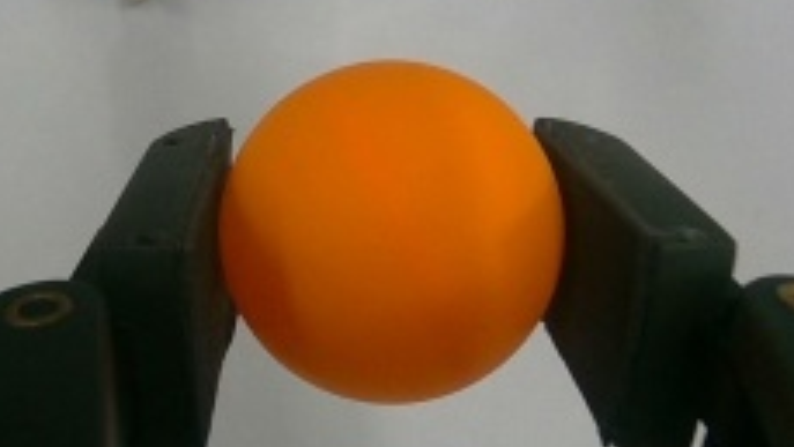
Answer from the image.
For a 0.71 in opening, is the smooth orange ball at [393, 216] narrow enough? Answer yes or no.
no
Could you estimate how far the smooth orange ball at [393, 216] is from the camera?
I'd estimate 8.6 cm.
